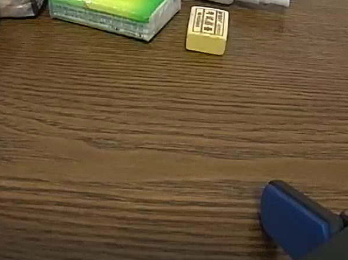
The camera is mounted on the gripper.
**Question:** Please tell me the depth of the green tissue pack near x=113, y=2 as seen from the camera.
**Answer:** 23.5cm.

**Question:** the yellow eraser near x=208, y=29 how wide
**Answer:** 2.2cm.

